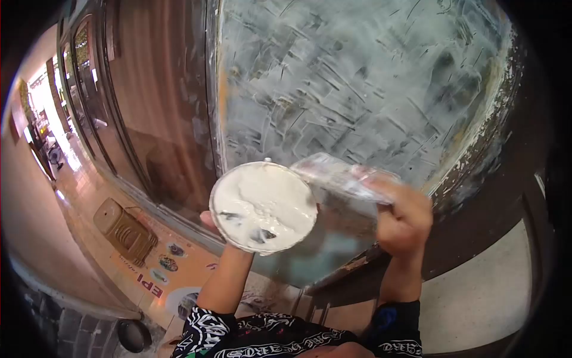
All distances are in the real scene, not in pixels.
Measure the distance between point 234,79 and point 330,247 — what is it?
2.151 ft

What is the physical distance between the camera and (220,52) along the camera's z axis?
30.1 centimetres

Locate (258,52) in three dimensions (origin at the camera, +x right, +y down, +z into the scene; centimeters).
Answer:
(-4.0, -24.7, 28.3)

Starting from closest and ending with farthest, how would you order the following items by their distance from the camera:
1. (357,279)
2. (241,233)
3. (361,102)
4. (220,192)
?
(241,233)
(220,192)
(361,102)
(357,279)

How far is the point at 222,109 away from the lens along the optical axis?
41.1 centimetres

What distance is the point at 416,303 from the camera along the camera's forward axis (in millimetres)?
250

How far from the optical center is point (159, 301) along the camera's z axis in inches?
41.82

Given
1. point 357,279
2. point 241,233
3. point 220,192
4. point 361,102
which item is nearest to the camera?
point 241,233

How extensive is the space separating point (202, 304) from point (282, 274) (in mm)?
1030

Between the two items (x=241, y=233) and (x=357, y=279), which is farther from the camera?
(x=357, y=279)

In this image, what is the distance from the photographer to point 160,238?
1484mm

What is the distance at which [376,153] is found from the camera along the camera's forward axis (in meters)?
0.354

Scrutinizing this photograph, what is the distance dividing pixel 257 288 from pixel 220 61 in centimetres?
154.9

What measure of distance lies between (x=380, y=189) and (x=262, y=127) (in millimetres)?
320

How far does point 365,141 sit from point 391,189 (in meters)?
0.230

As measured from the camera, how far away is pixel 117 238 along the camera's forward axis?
0.946 meters

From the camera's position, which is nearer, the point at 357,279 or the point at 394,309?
the point at 394,309

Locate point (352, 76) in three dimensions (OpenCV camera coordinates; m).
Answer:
(0.129, -0.184, 0.264)

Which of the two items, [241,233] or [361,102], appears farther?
[361,102]

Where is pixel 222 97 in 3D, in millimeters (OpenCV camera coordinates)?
(-133, -200, 385)

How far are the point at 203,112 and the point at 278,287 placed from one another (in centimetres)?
145.3

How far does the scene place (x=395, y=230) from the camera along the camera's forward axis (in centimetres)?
17.0

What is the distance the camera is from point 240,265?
0.318 m
